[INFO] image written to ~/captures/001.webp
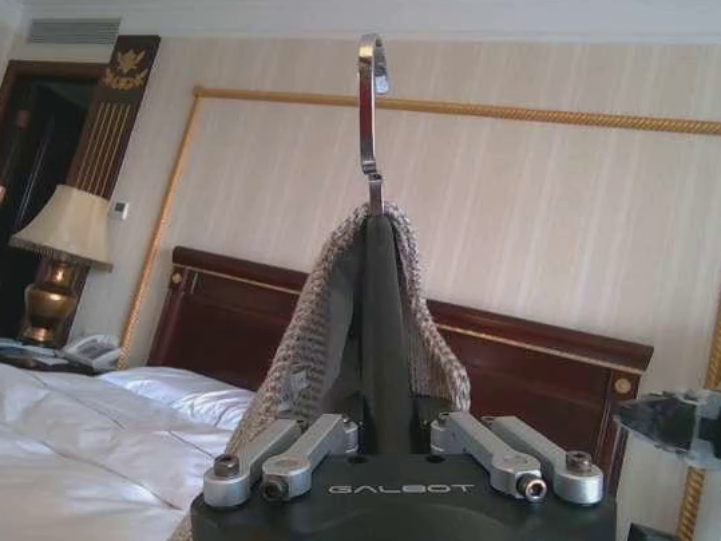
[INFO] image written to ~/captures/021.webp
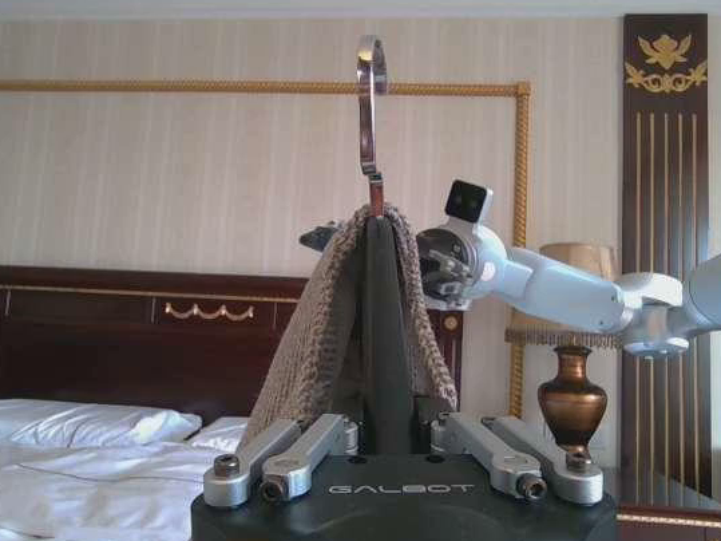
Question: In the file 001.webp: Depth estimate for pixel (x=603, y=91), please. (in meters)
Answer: 1.96

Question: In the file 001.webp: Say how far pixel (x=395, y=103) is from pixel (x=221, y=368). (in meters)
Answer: 1.34

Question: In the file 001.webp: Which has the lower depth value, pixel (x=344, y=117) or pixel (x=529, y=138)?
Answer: pixel (x=529, y=138)

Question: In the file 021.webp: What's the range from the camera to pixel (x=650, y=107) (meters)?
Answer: 2.01

